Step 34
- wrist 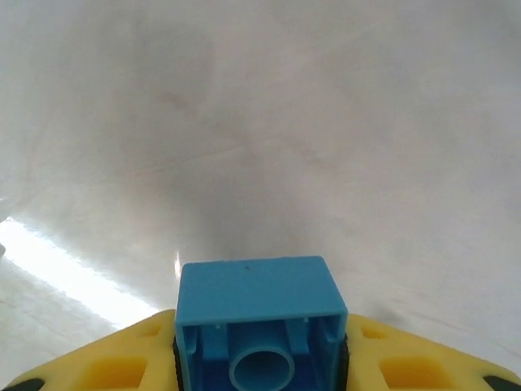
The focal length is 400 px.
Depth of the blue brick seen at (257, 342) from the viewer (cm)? 7.6 cm
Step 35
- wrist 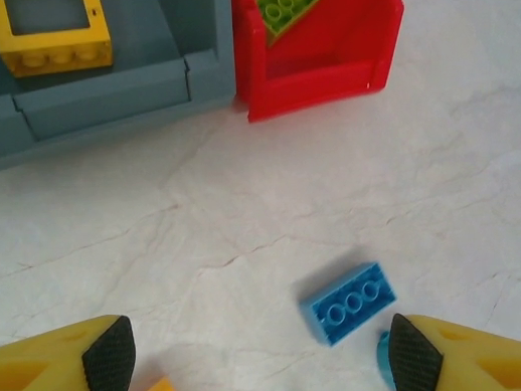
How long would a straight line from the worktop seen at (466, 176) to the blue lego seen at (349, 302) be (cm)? 17.6 cm
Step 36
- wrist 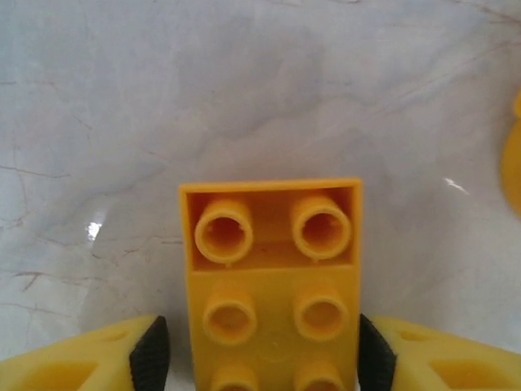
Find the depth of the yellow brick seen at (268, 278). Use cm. 7.0 cm
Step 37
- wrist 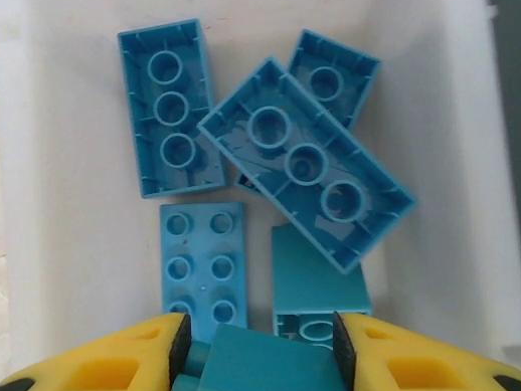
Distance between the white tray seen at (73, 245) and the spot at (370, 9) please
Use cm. 12.3 cm
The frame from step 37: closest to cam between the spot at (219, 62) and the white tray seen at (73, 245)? The white tray seen at (73, 245)
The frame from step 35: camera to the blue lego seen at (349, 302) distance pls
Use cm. 28.5 cm
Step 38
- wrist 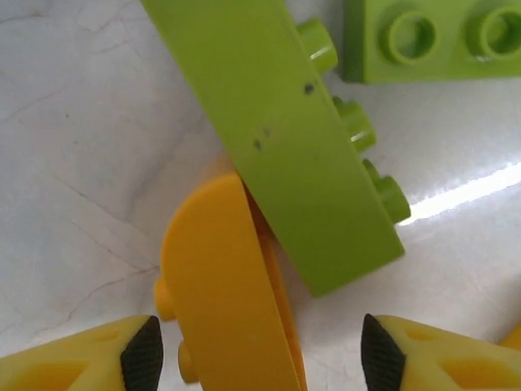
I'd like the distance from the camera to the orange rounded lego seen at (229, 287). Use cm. 7.3 cm
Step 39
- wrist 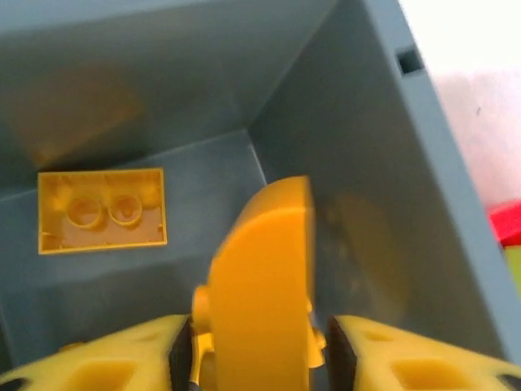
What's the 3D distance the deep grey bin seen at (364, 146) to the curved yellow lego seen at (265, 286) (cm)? 5.7 cm
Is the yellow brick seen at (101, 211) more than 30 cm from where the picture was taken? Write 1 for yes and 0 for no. 0
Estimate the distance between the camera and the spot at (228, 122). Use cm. 17.5 cm
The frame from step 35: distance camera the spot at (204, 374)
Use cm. 25.8 cm
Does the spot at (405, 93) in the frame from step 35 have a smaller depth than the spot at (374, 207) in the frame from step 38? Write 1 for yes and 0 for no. 0
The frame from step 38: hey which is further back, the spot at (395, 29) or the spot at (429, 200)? The spot at (429, 200)
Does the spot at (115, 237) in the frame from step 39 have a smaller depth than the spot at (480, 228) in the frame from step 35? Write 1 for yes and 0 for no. 1
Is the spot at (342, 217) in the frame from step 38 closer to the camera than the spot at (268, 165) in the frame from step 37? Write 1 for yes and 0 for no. 1
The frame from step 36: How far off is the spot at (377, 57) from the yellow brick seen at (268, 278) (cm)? 4.9 cm
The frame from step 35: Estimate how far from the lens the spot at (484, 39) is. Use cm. 40.9 cm
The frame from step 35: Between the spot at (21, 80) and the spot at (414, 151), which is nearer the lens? The spot at (21, 80)
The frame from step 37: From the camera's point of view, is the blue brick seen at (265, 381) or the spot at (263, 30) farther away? The spot at (263, 30)
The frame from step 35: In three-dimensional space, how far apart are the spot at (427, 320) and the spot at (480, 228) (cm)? 31.5 cm
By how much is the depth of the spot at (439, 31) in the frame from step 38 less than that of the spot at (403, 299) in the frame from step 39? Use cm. 5.1 cm
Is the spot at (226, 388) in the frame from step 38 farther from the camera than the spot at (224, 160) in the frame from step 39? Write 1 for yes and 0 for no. 0
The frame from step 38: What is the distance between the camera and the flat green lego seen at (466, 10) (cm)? 7.0 cm
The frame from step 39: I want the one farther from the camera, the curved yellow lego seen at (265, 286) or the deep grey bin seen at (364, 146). The deep grey bin
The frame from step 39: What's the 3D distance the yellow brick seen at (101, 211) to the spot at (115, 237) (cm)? 1.3 cm
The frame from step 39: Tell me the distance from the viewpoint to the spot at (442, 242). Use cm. 9.7 cm
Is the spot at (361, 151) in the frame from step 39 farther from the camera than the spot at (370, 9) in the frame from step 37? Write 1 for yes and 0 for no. 0
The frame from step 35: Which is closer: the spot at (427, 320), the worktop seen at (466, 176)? The spot at (427, 320)
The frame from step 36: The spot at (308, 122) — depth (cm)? 8.3 cm
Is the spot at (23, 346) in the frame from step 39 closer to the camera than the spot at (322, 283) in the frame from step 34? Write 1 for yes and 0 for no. 0
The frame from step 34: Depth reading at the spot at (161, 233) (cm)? 12.6 cm
